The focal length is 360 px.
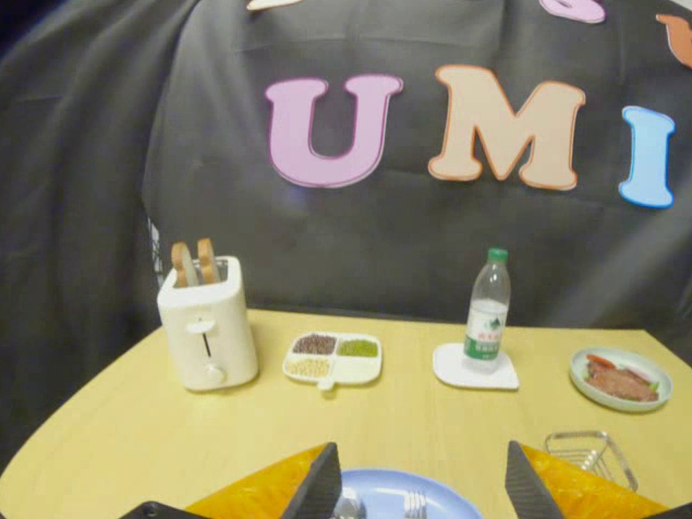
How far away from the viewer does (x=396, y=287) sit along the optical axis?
809 millimetres

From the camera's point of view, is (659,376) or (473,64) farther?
(473,64)

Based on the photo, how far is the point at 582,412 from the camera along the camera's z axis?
383mm

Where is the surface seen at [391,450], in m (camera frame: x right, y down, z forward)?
(0.042, 0.250, 0.353)

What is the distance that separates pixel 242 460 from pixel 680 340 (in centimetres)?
111.1

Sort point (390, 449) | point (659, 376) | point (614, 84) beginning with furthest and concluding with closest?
point (614, 84) → point (659, 376) → point (390, 449)

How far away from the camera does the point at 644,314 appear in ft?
2.209

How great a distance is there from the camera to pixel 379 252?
798mm

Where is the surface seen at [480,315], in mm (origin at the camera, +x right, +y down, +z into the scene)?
(202, 96, 508)

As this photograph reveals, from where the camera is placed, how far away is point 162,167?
2.762 ft

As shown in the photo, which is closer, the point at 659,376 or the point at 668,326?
the point at 659,376

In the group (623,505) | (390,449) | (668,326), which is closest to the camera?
(623,505)

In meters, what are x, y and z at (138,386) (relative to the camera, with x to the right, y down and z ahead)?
(-0.354, 0.209, 0.477)

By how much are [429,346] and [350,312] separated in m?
0.267

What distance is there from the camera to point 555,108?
2.121 ft

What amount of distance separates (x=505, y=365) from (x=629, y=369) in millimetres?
256

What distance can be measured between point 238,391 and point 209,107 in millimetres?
745

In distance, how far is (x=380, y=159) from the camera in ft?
2.468

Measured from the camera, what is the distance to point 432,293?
79.6 centimetres

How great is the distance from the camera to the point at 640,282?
667mm

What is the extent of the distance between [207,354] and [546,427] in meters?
0.475

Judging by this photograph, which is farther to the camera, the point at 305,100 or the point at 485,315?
the point at 305,100

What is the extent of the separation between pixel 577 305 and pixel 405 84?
72.2cm
